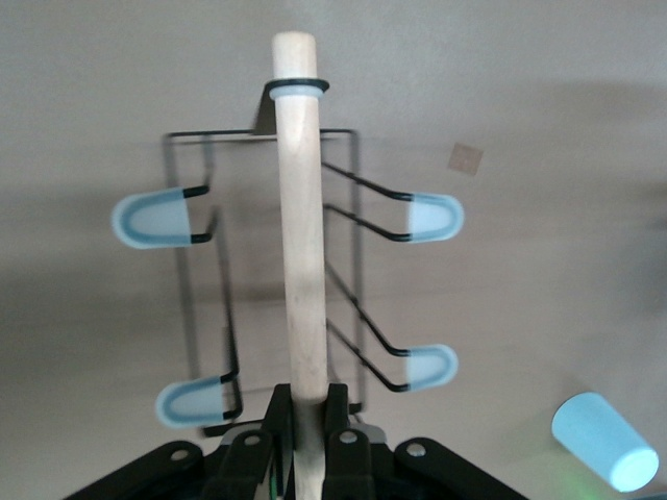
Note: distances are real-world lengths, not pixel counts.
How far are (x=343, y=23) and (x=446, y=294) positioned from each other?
0.262 metres

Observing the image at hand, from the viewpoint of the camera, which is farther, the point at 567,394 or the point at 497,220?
the point at 567,394

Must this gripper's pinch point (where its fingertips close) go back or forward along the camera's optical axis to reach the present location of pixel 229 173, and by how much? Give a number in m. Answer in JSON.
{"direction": "forward", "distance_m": 0.168}

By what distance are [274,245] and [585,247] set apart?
0.324 meters

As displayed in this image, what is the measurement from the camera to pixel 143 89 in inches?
11.87

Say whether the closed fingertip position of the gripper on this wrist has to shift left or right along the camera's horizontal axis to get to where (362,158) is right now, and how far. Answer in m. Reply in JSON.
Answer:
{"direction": "right", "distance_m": 0.032}

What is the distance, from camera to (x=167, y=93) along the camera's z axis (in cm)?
30.5

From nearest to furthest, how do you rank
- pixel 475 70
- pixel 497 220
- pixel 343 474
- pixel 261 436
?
pixel 343 474 → pixel 261 436 → pixel 475 70 → pixel 497 220

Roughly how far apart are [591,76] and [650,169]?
0.405 feet

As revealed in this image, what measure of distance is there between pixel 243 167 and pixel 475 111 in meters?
0.209

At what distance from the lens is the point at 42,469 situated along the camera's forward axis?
37.9 centimetres

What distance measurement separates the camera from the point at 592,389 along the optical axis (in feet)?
1.610

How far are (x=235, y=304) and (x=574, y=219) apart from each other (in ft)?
1.142

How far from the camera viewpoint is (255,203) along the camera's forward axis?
34.3 cm

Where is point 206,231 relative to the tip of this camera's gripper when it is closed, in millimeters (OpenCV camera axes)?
(-100, -82, 179)

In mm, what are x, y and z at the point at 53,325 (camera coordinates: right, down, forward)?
(-241, 61, 341)

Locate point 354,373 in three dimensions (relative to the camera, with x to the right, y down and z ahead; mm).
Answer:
(19, 122, 415)

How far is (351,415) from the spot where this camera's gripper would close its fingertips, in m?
0.275

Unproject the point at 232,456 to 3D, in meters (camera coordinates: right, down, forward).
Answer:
(-0.028, 0.055, 0.108)

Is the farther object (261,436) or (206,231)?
(206,231)

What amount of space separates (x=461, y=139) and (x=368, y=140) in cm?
8.6

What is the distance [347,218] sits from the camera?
1.192ft

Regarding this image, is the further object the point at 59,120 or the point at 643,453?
the point at 643,453

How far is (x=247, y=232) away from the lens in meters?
0.350

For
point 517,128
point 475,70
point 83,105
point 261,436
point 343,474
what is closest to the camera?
point 343,474

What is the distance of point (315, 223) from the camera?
13.0 cm

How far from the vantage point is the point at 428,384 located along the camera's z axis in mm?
173
